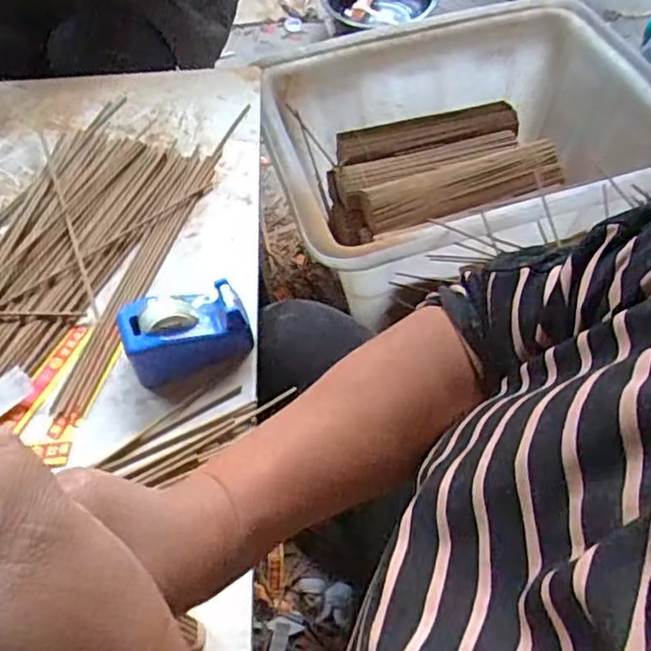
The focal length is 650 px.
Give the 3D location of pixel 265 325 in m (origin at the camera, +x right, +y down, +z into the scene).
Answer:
(-0.053, -0.001, 0.586)

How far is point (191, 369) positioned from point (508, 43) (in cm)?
80.7

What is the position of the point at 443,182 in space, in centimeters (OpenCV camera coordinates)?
(18.1, -21.9, 98.7)

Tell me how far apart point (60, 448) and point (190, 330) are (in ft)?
0.439

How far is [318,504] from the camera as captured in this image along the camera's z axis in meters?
0.309

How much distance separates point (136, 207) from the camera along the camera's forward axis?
0.644 m

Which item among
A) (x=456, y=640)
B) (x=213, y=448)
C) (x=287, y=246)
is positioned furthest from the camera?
(x=287, y=246)

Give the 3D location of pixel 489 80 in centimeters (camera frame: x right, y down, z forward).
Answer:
(27.5, -40.9, 106.6)

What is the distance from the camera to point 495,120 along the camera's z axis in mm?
1084

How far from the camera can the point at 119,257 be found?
61.6 centimetres

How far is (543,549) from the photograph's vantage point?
0.233m

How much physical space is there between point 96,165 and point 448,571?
56.8 centimetres

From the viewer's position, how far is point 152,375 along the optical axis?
53.5cm

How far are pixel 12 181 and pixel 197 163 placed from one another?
0.196m

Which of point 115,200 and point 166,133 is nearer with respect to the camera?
point 115,200

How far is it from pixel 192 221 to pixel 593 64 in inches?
30.79

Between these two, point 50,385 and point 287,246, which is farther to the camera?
point 287,246

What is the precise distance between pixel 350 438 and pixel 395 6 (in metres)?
1.464

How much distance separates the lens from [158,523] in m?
0.262

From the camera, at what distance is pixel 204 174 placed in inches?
26.63

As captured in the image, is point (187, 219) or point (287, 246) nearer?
point (187, 219)

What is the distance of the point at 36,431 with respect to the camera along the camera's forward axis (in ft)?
1.734

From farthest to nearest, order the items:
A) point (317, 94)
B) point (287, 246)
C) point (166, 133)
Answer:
point (287, 246) → point (317, 94) → point (166, 133)
